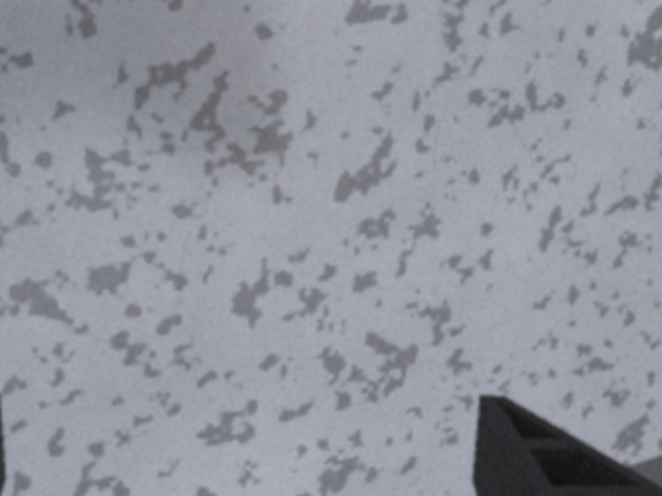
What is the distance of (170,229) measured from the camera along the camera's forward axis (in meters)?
0.209

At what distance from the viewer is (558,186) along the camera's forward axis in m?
0.256

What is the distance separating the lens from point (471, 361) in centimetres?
26.8

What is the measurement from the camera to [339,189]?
0.225m

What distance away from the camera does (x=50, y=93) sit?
0.184 metres

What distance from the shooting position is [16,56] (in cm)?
17.8

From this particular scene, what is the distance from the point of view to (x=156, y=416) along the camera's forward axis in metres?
0.228

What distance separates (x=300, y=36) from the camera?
204mm

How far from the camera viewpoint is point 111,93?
19.0 centimetres
